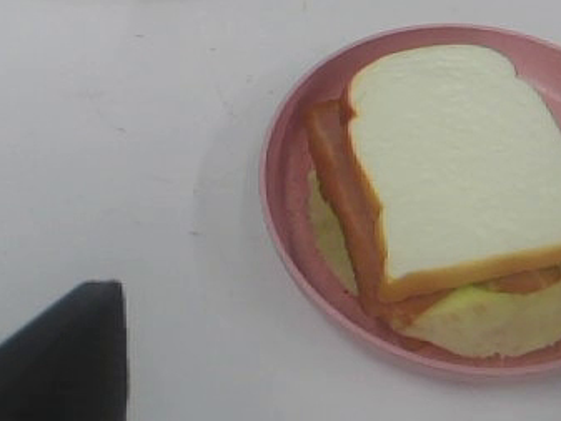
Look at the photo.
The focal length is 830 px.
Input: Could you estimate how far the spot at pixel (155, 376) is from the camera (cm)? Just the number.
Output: 38.1
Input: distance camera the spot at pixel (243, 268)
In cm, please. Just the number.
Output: 41.0
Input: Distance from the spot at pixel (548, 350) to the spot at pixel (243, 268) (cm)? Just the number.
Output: 14.6
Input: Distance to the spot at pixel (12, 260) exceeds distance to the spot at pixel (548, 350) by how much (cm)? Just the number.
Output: 5.9
